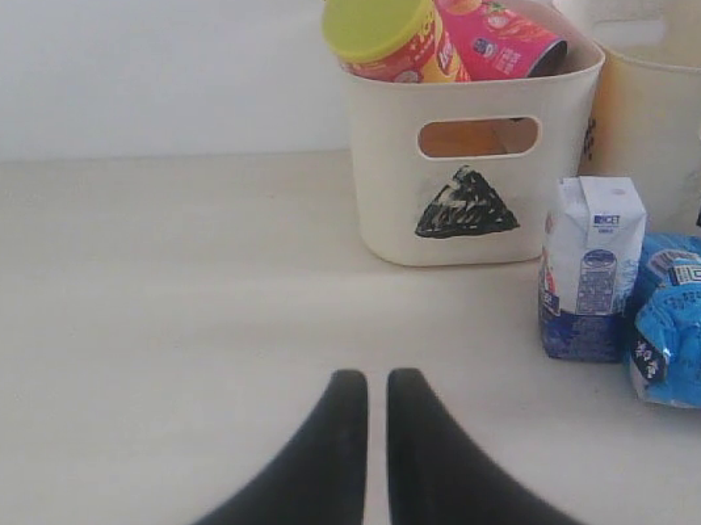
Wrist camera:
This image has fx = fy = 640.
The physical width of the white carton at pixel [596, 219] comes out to 5 cm.
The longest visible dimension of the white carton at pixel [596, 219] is 11 cm.
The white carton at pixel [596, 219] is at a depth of 33 cm.
